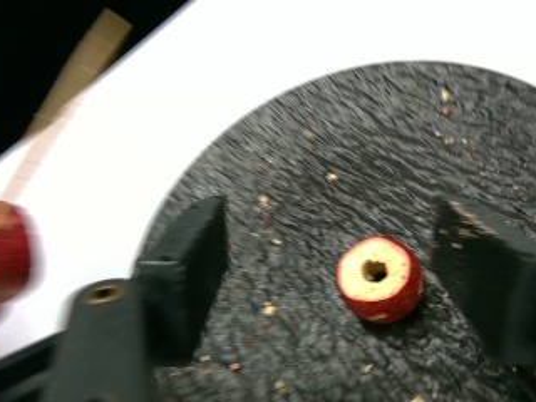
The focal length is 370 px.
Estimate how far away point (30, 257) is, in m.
0.10
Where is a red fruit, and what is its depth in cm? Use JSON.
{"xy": [379, 275], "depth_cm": 13.2}
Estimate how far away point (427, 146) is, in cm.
17.1
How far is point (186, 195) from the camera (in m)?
0.21
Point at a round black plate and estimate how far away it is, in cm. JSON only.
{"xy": [508, 151], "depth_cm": 14.9}
